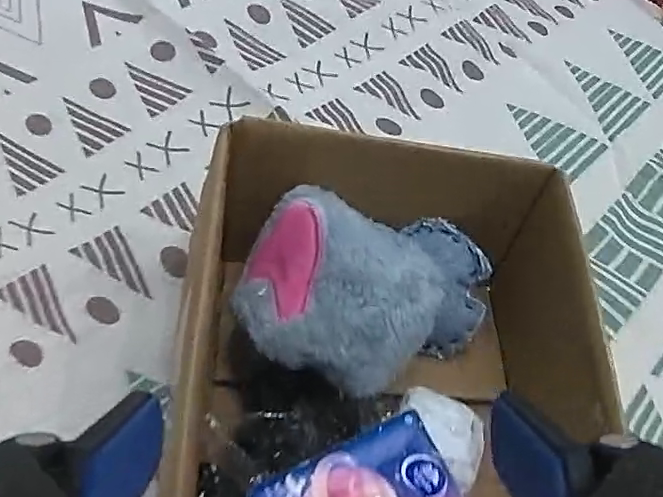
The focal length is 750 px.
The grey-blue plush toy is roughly 63 millimeters across.
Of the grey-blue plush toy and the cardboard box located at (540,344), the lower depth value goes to the grey-blue plush toy.
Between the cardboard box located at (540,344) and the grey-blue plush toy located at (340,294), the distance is 105 millimeters.
